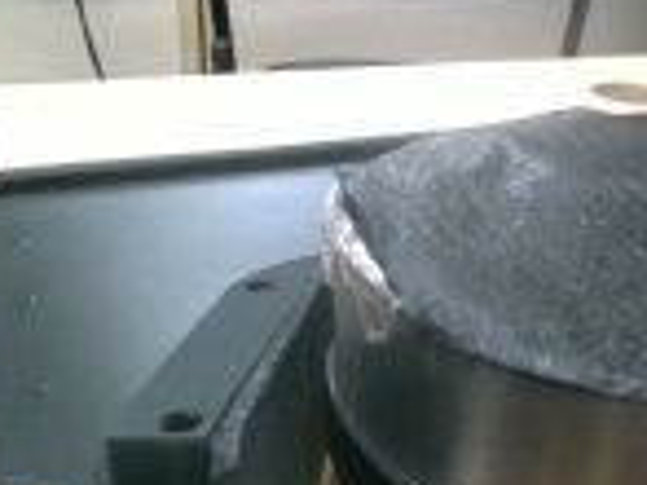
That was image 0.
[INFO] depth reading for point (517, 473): 0.064 m
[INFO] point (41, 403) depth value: 0.269 m
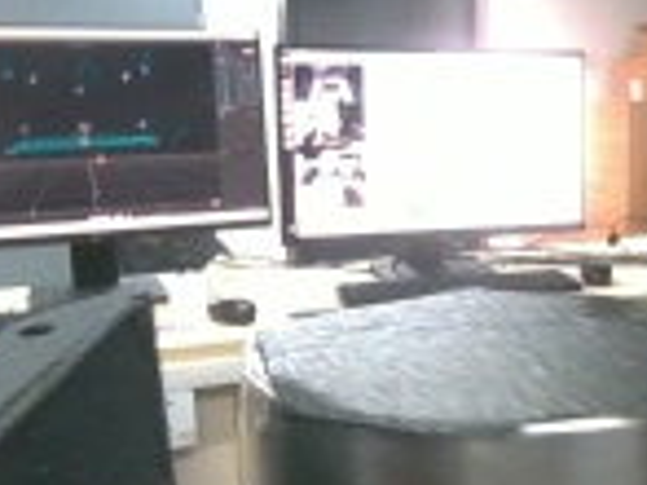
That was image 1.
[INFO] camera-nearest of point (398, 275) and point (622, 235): point (398, 275)
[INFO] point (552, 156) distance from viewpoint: 1.868 m
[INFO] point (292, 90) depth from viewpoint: 1.729 m
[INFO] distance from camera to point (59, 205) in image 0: 0.398 m
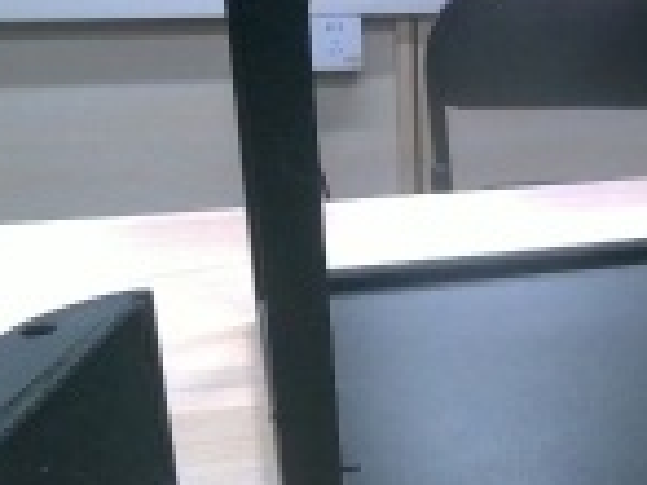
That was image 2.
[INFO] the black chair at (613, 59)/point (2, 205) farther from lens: point (2, 205)
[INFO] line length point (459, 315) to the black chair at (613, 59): 0.878 m
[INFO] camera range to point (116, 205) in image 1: 1.735 m
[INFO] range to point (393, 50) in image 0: 1.740 m
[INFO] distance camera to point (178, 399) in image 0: 0.078 m
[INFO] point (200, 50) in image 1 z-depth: 1.735 m
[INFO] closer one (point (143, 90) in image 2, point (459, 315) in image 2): point (459, 315) in image 2
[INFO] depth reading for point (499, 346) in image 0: 0.065 m
